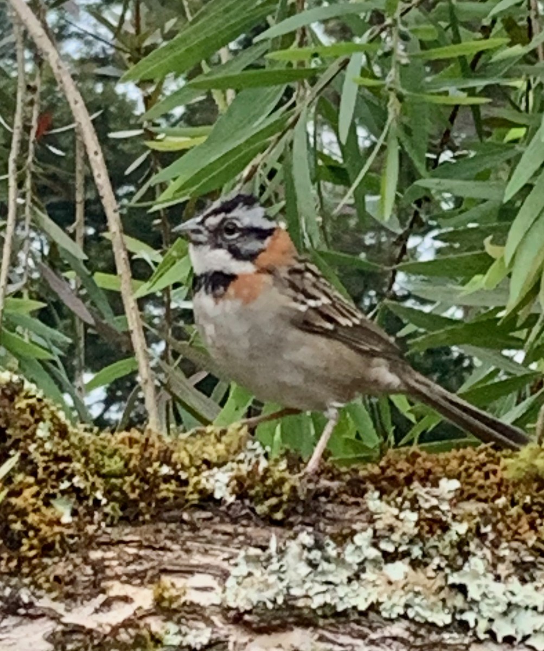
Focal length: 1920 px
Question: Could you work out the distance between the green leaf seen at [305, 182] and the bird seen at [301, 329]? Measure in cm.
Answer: 7.5 cm

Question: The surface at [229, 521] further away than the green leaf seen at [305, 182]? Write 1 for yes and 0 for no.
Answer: 0

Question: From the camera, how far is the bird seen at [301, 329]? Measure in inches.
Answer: 27.9 in

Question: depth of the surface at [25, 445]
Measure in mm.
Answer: 549 mm

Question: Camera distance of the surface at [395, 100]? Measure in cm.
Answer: 61.8 cm

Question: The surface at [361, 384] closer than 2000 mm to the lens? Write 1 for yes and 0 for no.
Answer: 1

